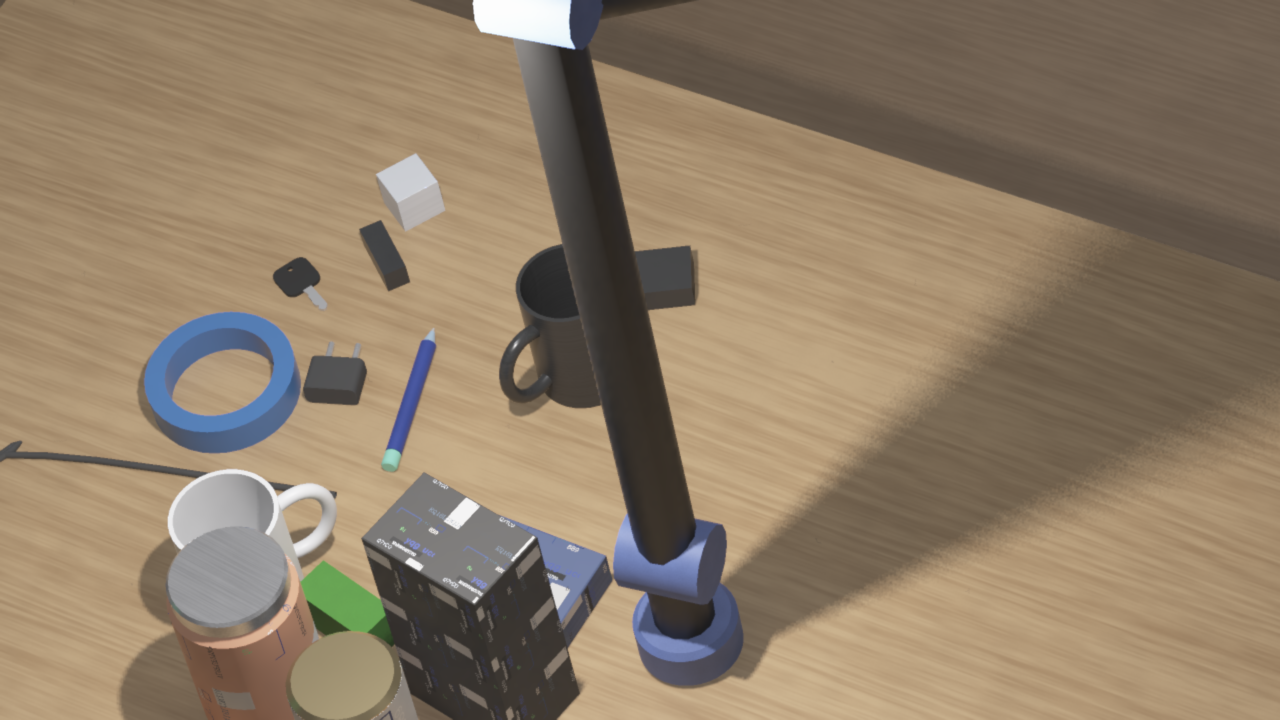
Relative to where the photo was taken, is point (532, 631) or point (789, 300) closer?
point (532, 631)

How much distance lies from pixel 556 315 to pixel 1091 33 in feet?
3.75

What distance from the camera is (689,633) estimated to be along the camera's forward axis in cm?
328.7

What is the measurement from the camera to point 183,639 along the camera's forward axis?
325.5 cm

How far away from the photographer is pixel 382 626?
3344 mm

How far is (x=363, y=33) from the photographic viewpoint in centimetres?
371.0

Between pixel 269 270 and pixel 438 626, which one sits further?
pixel 269 270

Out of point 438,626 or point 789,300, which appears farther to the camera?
point 789,300

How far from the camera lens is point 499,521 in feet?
10.49

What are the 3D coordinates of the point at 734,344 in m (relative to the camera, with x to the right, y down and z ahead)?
(0.064, -0.011, 3.481)

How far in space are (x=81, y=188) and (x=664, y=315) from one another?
1.478 feet

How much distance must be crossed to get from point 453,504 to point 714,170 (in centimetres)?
46.3

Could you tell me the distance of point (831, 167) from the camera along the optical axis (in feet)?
11.70

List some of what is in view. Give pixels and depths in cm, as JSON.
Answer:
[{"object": "marker", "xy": [409, 403], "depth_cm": 347.6}, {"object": "key", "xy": [299, 281], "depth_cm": 356.8}]

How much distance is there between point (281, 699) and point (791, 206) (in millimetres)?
532

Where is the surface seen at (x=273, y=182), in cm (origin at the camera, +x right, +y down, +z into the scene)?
(-25.9, -12.6, 363.3)

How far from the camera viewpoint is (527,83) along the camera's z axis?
2.89 metres

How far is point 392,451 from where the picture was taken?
11.326 feet
